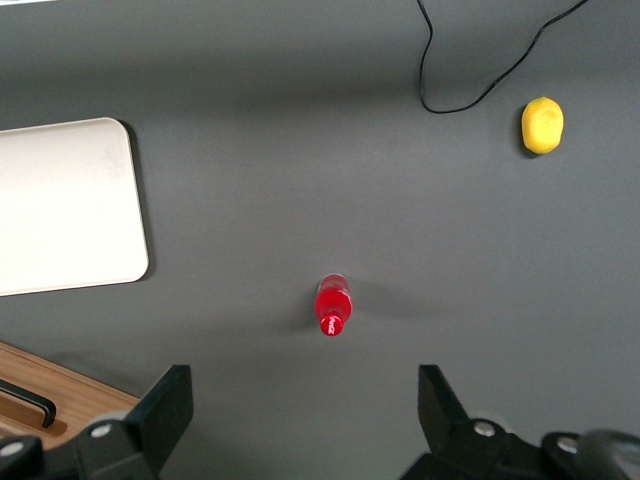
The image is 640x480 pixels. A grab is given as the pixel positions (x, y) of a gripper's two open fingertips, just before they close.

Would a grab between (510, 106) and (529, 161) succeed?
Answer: No

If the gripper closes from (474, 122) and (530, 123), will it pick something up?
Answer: No

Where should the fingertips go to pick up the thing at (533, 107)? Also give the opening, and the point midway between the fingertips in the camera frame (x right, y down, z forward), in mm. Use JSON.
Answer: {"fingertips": [[525, 100], [544, 156]], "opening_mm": 90, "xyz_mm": [322, -172, 588]}

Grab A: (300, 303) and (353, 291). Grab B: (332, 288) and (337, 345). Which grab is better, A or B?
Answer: B

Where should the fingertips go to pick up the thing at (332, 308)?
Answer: [[312, 299], [353, 334]]

